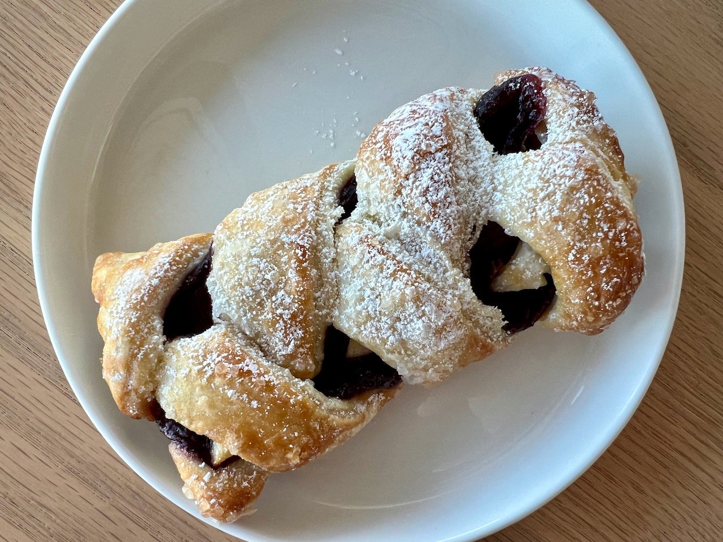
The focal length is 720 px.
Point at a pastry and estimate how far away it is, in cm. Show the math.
Location: (370, 280)
Edges: (123, 410), (617, 150)
Size in pixels = sqrt((617 - 123)**2 + (410 - 150)**2) = 558 px
Real size ~ 14.8 cm
Distance = focal length * real size / size in pixels = 720 * 14.8 / 558 = 19.1 cm
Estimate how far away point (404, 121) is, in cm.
19.5
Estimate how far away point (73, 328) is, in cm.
22.7
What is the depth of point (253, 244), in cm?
19.2
